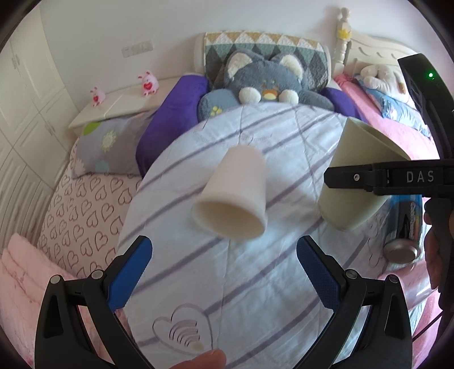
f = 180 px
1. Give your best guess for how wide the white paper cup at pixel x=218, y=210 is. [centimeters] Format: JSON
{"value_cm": 5.7}
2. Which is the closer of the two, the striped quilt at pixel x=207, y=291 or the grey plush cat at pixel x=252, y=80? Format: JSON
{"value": "striped quilt"}
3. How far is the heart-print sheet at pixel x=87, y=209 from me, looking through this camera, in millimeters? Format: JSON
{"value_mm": 720}
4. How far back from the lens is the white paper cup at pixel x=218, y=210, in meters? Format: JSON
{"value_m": 0.174}
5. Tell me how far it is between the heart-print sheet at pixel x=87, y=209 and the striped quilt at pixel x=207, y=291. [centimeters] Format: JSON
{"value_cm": 90.1}
